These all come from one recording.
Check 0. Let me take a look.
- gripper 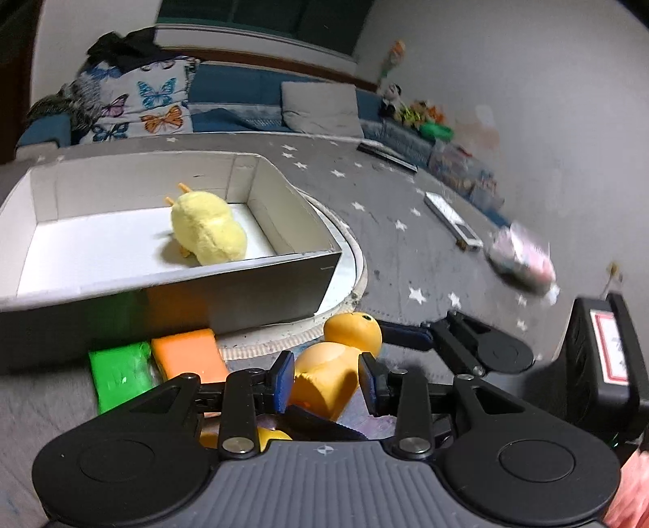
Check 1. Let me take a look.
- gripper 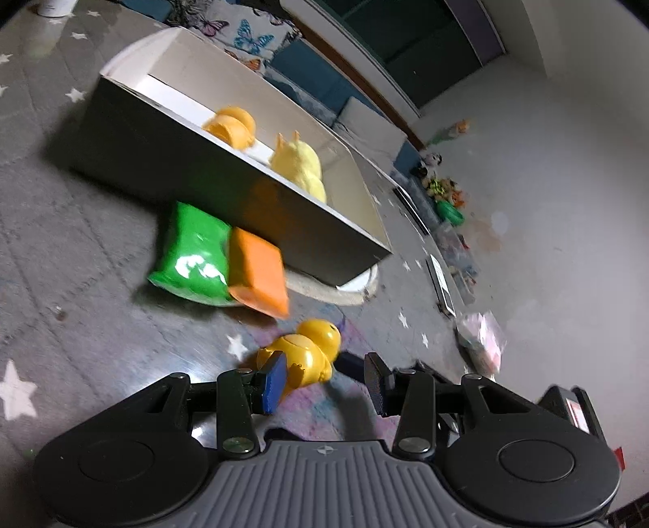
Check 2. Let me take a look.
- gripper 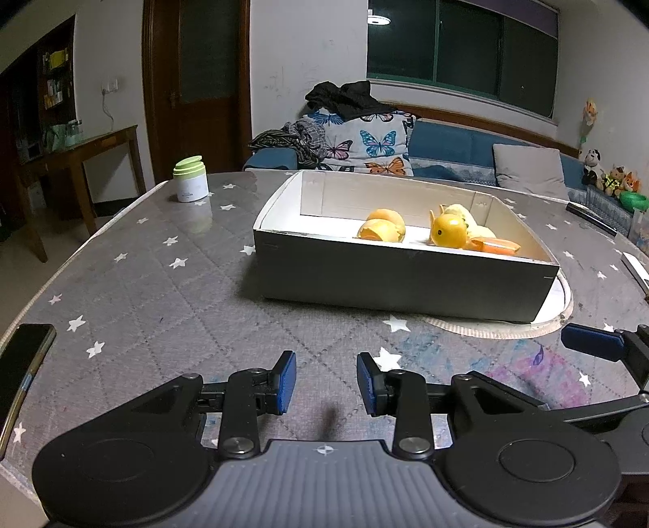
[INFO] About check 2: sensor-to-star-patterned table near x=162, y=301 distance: 11.0 inches
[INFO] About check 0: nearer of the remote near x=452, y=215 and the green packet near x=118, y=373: the green packet
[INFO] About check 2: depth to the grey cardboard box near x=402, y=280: 9.7 inches
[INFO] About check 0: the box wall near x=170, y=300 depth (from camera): 6.5 inches
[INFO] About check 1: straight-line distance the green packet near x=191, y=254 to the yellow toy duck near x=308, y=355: 3.6 inches
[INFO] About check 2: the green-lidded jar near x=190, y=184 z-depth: 19.3 inches
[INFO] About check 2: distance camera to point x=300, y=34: 58.5 inches
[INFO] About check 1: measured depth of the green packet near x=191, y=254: 6.5 inches
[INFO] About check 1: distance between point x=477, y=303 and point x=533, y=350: 23.5 inches
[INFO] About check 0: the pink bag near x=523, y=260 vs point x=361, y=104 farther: point x=361, y=104
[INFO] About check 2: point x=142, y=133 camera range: 72.8 inches
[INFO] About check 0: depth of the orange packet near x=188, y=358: 6.9 inches
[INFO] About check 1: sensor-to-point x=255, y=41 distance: 45.2 inches
